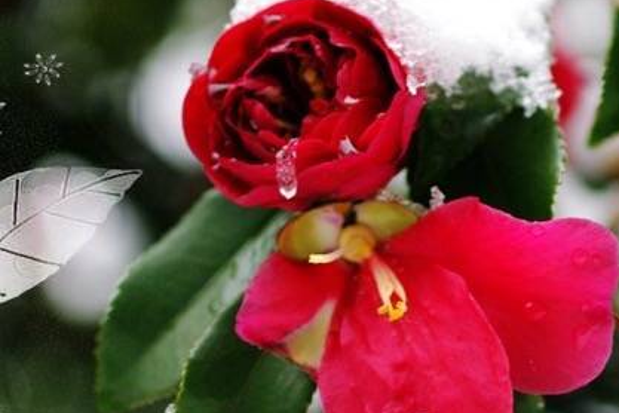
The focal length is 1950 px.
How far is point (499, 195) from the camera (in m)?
0.376
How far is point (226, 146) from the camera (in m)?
0.346
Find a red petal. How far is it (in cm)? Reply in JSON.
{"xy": [419, 394], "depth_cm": 33.8}
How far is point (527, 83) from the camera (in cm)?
37.5
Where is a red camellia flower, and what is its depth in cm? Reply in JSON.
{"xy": [432, 335], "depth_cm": 34.1}
